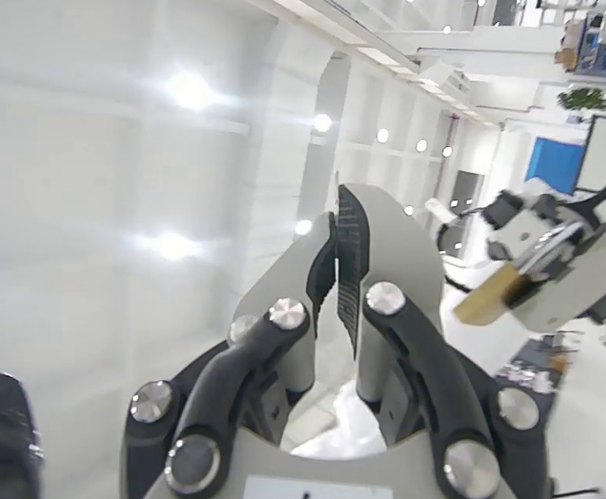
Q: What distance is the padlock near [492, 296] from the camera at? A rough figure will do. Don't use digits.
A: seventeen centimetres
Q: If I'm looking through this camera, how far away is pixel [143, 79]? A rough figure will do. Don't use digits.
A: two hundred ninety-one centimetres
Q: depth of pixel [22, 334]
A rough figure will do. Don't use digits.
A: two hundred eighty-eight centimetres
Q: If I'm looking through this camera, how far away is pixel [182, 418]? A rough figure will do. Don't use digits.
A: seven centimetres
Q: Pixel [374, 274] or pixel [234, 74], farther from camera?
A: pixel [234, 74]
Q: What distance separates pixel [603, 271] from the camera? A rough figure will do. Don't use digits.
A: fifteen centimetres
Q: Report the depth value at pixel [138, 315]. A rough figure will do. Don't use digits.
A: three hundred fifty-one centimetres
